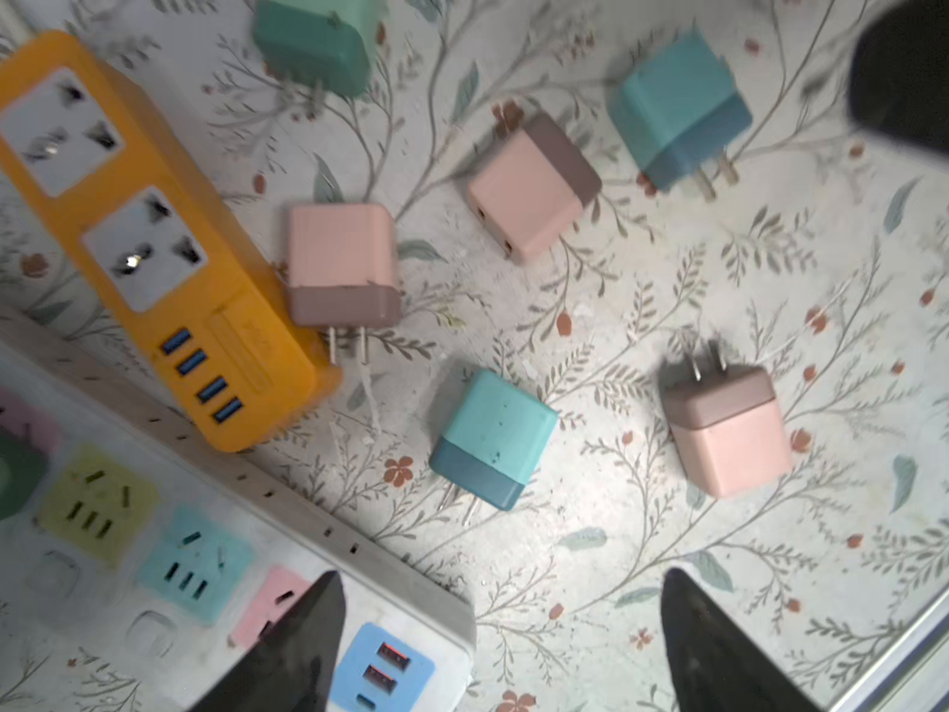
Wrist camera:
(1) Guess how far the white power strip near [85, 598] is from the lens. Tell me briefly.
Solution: Somewhere near 157 mm.
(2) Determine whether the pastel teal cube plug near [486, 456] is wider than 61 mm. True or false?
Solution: False.
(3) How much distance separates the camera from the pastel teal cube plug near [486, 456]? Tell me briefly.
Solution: 170 mm or so.
